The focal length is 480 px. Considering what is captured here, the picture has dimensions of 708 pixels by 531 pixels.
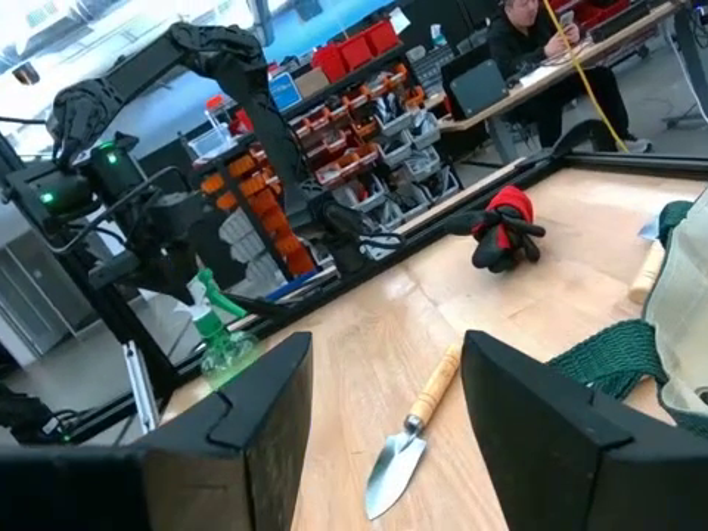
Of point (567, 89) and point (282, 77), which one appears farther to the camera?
point (567, 89)

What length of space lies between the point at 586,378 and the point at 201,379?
70.2cm

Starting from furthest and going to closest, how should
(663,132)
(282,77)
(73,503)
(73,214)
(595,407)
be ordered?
(663,132) → (282,77) → (73,214) → (595,407) → (73,503)

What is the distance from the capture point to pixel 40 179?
0.497 metres

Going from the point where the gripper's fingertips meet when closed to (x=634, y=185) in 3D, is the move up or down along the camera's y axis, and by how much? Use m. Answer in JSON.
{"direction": "up", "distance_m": 0.116}

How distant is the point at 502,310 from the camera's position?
48.4 centimetres

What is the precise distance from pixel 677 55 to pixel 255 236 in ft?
8.719

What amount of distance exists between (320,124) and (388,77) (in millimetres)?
393

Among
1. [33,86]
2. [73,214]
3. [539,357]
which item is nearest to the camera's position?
[539,357]

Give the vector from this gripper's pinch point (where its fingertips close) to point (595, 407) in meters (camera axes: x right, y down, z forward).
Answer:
(0.028, 0.002, -0.040)

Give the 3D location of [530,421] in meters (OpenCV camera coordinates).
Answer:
(0.028, 0.024, 0.075)

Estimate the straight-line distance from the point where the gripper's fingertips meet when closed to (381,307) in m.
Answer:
0.540

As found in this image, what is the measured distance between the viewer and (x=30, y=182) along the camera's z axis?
1.613 ft

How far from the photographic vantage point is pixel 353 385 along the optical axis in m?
0.503

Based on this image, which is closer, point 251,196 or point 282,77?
point 282,77

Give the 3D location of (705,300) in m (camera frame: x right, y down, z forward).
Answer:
(0.122, 0.012, 0.168)

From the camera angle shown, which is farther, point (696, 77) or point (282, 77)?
point (696, 77)

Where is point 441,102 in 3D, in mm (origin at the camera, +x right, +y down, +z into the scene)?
(460, -859, 2524)

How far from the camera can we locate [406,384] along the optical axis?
17.98 inches

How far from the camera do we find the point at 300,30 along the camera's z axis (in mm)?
4896

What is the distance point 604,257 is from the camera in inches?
18.74

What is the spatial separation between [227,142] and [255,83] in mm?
2340

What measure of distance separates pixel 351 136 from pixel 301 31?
3.106 meters

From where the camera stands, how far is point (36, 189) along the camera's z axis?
0.488 m

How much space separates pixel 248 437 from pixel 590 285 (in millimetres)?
449

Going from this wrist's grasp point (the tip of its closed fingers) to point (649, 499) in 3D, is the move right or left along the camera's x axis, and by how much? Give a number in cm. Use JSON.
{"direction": "right", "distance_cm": 2.4}

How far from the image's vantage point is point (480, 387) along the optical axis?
0.094m
